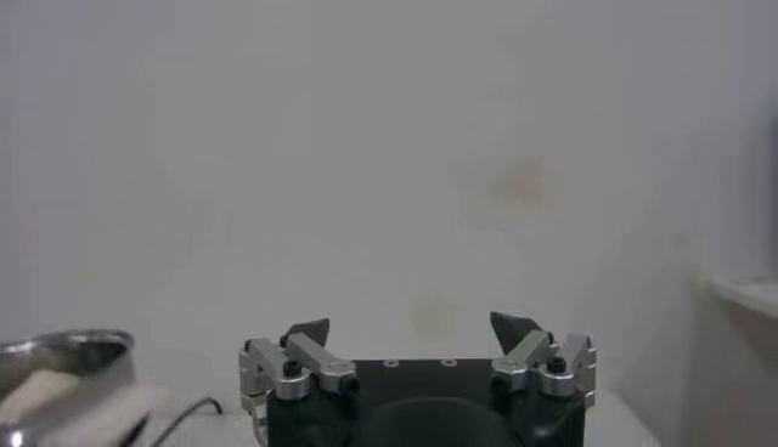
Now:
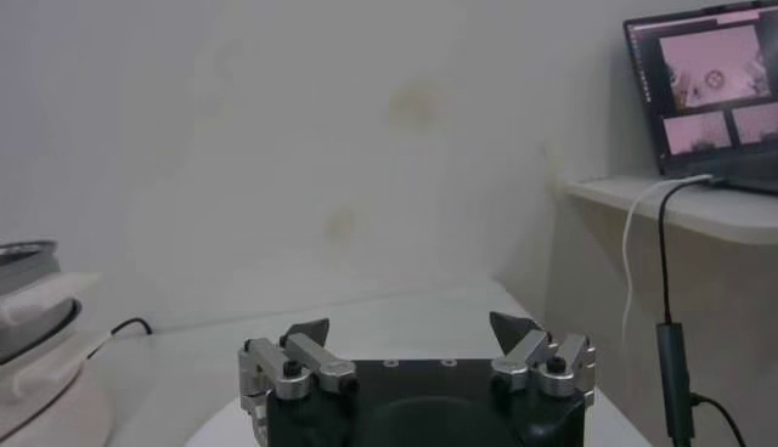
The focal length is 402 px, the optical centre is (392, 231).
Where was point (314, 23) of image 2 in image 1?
[414, 99]
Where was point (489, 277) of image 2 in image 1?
[605, 389]
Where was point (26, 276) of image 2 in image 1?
[99, 392]
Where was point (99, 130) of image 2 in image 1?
[195, 205]
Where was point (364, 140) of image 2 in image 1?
[462, 223]
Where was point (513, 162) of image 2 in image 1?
[641, 253]
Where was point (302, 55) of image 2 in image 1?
[400, 132]
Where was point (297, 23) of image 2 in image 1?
[396, 100]
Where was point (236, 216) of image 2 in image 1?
[319, 299]
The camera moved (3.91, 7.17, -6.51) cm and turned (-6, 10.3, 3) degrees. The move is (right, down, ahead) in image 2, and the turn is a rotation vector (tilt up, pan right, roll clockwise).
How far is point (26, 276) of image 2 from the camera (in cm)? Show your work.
Match in image 1: (99, 392)
Lens distortion: small
Without the rotation = (99, 392) rotated by (6, -10.3, -3) degrees = (-4, 385)
Disparity in y = 385 − 276 = 109 px
Pixels from centre = 385 − 231 = 154 px
Depth = (focal length × move down − pixels from centre × move ahead) / disparity = (402 × 7.17 − 154 × (-6.51)) / 109 = (2882.34 − (-1002.54)) / 109 = 3884.88 / 109 = 35.6 cm
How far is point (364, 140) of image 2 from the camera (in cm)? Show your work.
Match in image 1: (462, 223)
Lens distortion: small
Without the rotation = (462, 223) rotated by (6, -10.3, -3) degrees = (388, 179)
Disparity in y = 179 − 140 = 39 px
Pixels from centre = 179 − 231 = -52 px
Depth = (focal length × move down − pixels from centre × move ahead) / disparity = (402 × 7.17 − (-52) × (-6.51)) / 39 = (2882.34 − 338.52) / 39 = 2543.82 / 39 = 65.2 cm
